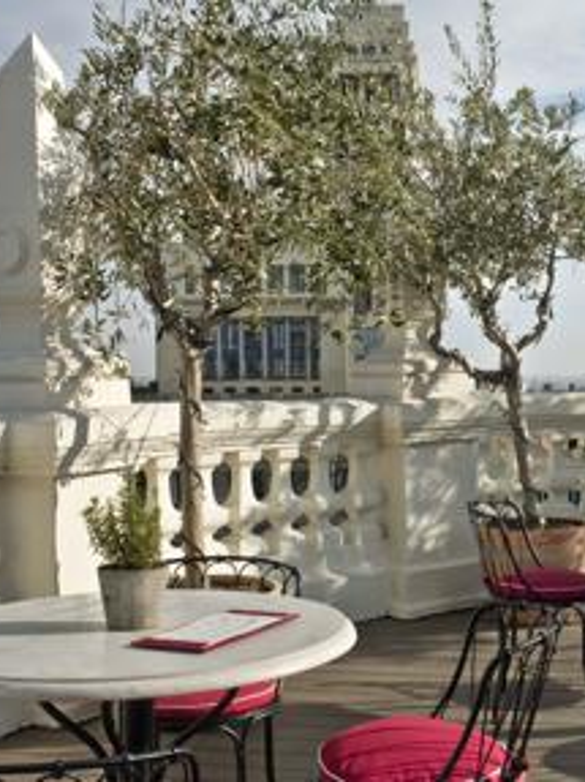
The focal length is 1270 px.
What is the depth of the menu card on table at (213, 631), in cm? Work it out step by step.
Endpoints: (130, 644), (297, 614)
Actual size: about 39.8 cm
Size in pixels = sqrt((297 - 130)^2 + (644 - 614)^2) = 170 px
Depth = focal length * actual size / size in pixels = 1270 * 39.8 / 170 = 297.3 cm
